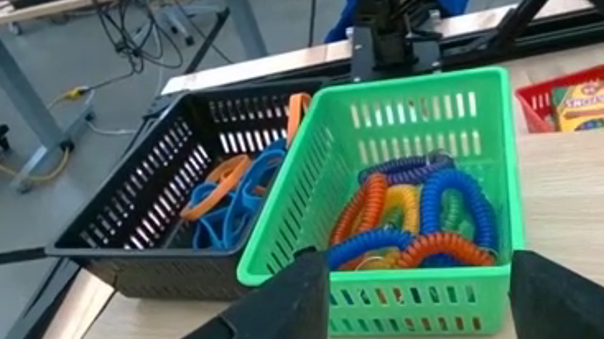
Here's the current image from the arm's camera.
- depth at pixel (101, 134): 2.953 m
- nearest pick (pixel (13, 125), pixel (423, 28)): pixel (423, 28)
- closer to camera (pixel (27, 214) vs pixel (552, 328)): pixel (552, 328)
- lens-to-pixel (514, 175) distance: 0.215 m
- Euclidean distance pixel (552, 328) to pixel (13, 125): 3.605 m
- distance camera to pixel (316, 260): 0.100 m
